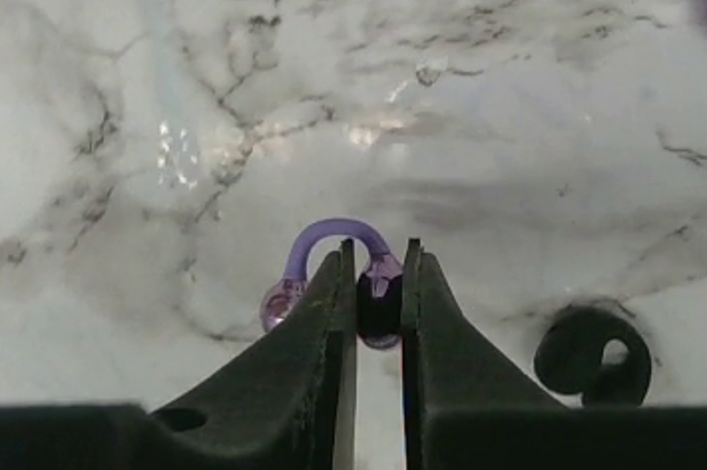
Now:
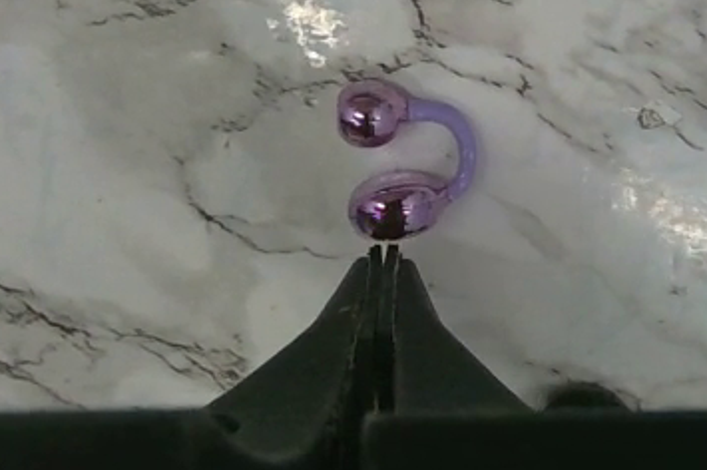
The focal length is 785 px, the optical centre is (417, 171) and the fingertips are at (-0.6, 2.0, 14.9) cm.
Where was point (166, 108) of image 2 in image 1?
[144, 277]
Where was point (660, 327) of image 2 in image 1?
[577, 228]
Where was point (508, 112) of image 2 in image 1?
[333, 138]
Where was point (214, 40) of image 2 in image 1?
[137, 213]
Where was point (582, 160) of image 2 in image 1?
[408, 138]
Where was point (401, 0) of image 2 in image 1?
[214, 110]
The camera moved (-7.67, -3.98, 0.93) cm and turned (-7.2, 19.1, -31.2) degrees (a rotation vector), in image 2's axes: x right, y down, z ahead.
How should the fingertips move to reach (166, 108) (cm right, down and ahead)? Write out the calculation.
Match in image 1: (144, 277)
Lens distortion: small
With the camera's turn undone = (144, 277) rotated by (7.2, -19.1, 31.2) degrees = (-182, -76)
Disparity in x = -182 − 166 = -348 px
Pixels from centre = -182 − 417 = -599 px
Depth = (focal length × move right − pixels from centre × move ahead) ÷ disparity = (785 × (-7.67) − (-599) × 0.93) ÷ (-348) = (-6020.95 − (-557.07)) ÷ (-348) = -5463.88 ÷ (-348) = 15.7 cm
Right of the camera = (x − centre x) × depth ÷ focal length = (166 − 417) × 15.7 ÷ 785 = -5.0 cm
Down from the camera = (y − centre y) × depth ÷ focal length = (108 − 171) × 15.7 ÷ 785 = -1.3 cm
Offset = (right, down, depth) − fingertips = (-5.0, -1.3, 15.7) − (-0.6, 2.0, 14.9) = (-4.4, -3.3, 0.8) cm
If I closed now, would that point be between the fingertips? no
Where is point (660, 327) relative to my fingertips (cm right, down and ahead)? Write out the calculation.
Match in image 1: (577, 228)
Lens distortion: small
With the camera's turn undone = (577, 228) rotated by (7.2, -19.1, 31.2) degrees = (299, 137)
Disparity in x = 299 − 660 = -361 px
Pixels from centre = 299 − 417 = -118 px
Depth = (focal length × move right − pixels from centre × move ahead) ÷ disparity = (785 × (-7.67) − (-118) × 0.93) ÷ (-361) = (-6020.95 − (-109.74)) ÷ (-361) = -5911.21 ÷ (-361) = 16.4 cm
Right of the camera = (x − centre x) × depth ÷ focal length = (660 − 417) × 16.4 ÷ 785 = 5.1 cm
Down from the camera = (y − centre y) × depth ÷ focal length = (327 − 171) × 16.4 ÷ 785 = 3.3 cm
Offset = (right, down, depth) − fingertips = (5.1, 3.3, 16.4) − (-0.6, 2.0, 14.9) = (5.7, 1.3, 1.5) cm
If I closed now, would that point be between the fingertips? no
